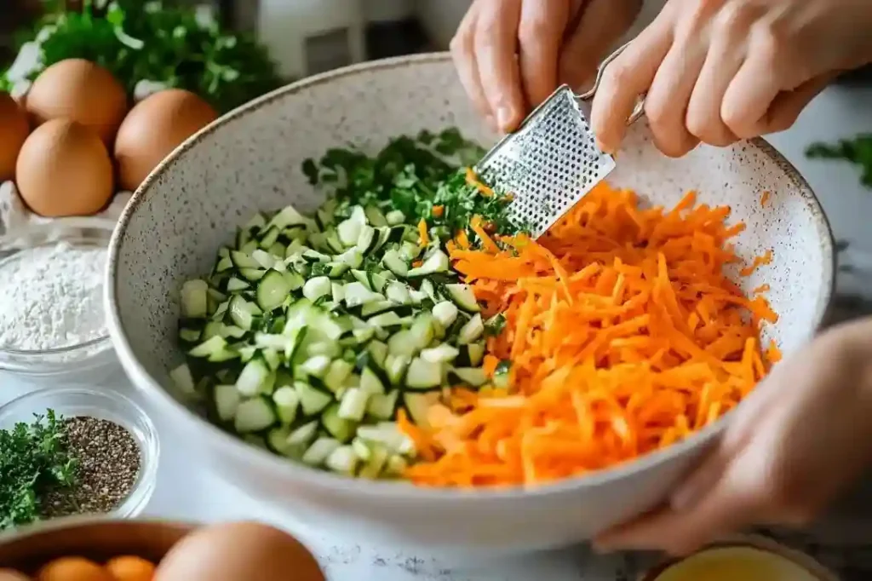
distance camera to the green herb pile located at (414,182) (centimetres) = 63.0
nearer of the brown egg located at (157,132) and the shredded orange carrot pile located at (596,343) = shredded orange carrot pile
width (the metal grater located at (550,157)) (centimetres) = 4.1
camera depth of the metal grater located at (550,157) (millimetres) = 580
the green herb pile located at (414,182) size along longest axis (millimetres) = 108
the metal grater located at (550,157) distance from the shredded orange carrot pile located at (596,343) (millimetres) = 100
